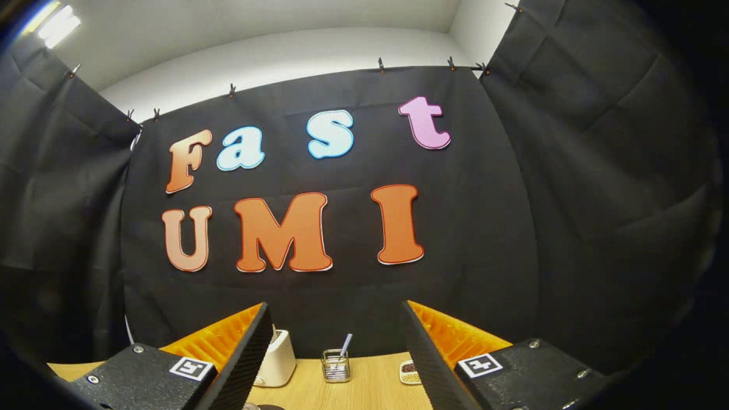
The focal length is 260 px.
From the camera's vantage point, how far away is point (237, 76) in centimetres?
147.1

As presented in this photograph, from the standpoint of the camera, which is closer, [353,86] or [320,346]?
[320,346]

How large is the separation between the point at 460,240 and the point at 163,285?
1.106 metres

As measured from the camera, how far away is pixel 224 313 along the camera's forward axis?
709 mm

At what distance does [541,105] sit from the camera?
766mm

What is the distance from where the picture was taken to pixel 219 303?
2.355ft

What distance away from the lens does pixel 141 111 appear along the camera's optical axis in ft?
4.351

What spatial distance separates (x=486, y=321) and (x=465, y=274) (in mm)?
220

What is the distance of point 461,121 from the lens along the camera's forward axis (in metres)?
0.925

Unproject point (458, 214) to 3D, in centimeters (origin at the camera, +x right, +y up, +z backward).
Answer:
(31.4, -3.8, -81.3)

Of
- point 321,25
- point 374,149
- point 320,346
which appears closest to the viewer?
point 320,346

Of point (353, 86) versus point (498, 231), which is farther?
point (353, 86)

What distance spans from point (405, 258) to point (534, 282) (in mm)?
520

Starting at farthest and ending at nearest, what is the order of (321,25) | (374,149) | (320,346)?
(321,25) → (374,149) → (320,346)

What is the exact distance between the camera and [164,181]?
0.852 meters

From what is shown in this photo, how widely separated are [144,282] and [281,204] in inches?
28.74

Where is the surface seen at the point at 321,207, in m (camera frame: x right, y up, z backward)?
(-0.135, -0.010, -0.806)

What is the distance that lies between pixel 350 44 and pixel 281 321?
211.5cm

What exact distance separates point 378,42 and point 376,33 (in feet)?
0.624

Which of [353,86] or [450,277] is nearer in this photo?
[450,277]

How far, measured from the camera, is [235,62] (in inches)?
59.64

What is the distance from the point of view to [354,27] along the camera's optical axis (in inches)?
68.97

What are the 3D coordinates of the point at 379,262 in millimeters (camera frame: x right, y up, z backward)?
(49, -201, -765)
